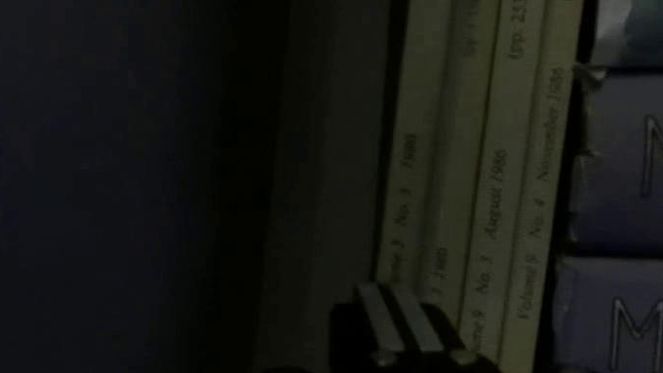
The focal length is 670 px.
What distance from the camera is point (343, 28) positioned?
33.9 cm

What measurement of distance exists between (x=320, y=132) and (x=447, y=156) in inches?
6.74

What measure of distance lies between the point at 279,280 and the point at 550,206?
0.628ft

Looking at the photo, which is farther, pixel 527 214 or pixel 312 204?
pixel 312 204

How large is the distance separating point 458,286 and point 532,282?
1.8 cm

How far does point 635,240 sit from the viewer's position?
170mm

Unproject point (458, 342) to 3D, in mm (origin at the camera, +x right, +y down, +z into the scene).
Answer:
(26, 32, 136)

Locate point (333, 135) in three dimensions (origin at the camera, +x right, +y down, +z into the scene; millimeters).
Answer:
(0, -25, 340)

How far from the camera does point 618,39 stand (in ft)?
0.555

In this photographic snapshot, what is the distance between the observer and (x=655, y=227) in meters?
0.169

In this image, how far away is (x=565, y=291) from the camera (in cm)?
17.2

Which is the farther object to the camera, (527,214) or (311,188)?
(311,188)

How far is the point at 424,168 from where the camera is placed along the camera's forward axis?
0.583ft

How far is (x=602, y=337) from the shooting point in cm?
17.2

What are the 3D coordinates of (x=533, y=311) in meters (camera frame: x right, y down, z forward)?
(0.051, 0.032, 0.173)

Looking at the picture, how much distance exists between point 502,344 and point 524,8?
0.272ft

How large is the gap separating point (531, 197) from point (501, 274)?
0.021m

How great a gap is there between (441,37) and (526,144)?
34mm

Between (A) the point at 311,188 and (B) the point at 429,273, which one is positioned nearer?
(B) the point at 429,273

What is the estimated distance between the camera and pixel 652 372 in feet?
0.563

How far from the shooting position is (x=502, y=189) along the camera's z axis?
17.1 cm
